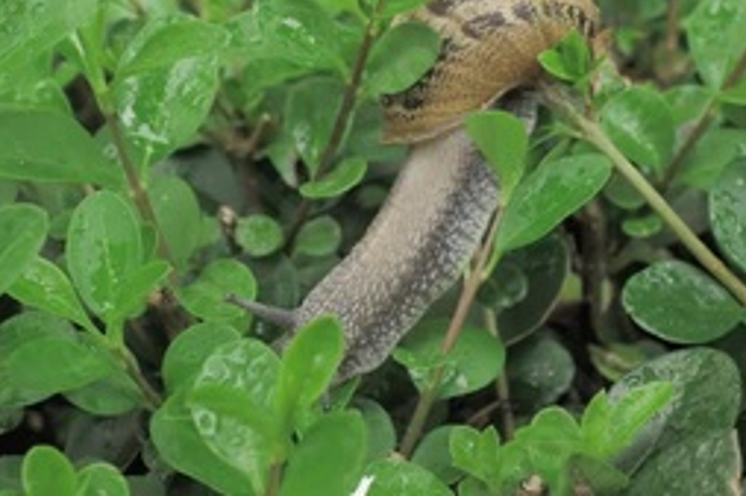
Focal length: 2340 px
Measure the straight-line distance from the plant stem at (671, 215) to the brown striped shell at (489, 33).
1.9 in
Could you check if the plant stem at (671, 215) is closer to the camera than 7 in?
no
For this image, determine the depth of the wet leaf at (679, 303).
11.4 in
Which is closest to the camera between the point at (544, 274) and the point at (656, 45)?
the point at (544, 274)
